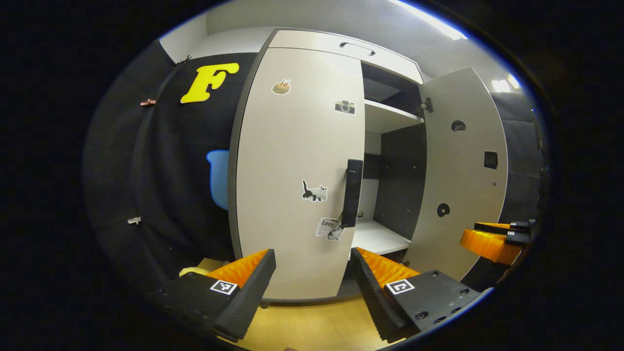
What's the depth to the spot at pixel x=285, y=113? Don't use digits.
twenty-eight centimetres
Identify the one closer to the camera: the spot at pixel x=251, y=264 or the spot at pixel x=302, y=73.
the spot at pixel x=251, y=264
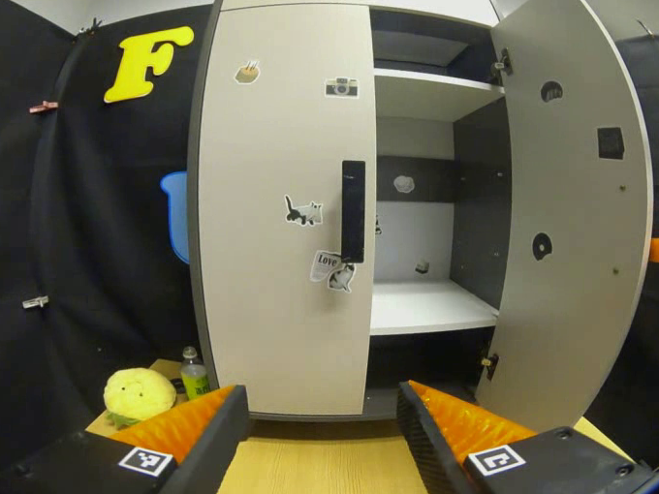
What's the depth to the spot at pixel x=77, y=165? Don't use digits.
sixty-nine centimetres
Identify the one closer to the camera: the spot at pixel x=240, y=304 or the spot at pixel x=452, y=355.
the spot at pixel x=240, y=304
